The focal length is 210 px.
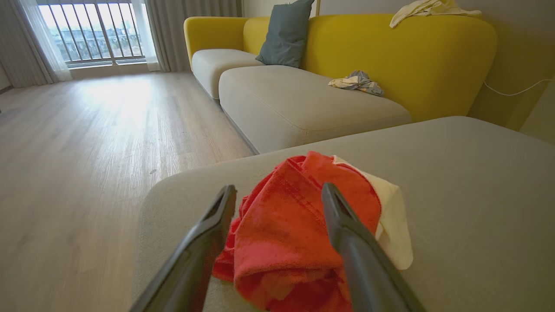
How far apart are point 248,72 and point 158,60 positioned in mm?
2330

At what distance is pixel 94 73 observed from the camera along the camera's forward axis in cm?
261.9

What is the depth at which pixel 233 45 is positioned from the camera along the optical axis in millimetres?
2324

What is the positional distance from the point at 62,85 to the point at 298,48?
2757mm

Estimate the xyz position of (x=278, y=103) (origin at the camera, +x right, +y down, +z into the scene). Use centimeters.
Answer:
(0.7, -19.3, 78.6)

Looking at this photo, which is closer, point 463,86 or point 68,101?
point 463,86

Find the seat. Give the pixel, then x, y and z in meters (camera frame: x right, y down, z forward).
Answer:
(455, 182), at (0.331, 0.050, 0.386)

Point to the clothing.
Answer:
(286, 234)

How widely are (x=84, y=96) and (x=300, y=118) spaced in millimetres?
2364

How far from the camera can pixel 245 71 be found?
48.78 inches

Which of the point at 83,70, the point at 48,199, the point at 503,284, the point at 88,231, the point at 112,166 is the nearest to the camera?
the point at 503,284

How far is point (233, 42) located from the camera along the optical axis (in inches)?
91.01

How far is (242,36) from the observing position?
7.551ft

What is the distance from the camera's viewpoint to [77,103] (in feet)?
5.96

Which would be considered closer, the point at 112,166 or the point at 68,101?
the point at 112,166

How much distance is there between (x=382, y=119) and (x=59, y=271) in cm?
110.9

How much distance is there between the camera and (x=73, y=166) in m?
1.03

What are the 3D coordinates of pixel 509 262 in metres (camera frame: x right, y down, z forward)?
(0.292, 0.134, 0.252)

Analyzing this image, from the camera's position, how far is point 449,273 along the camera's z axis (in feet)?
0.80
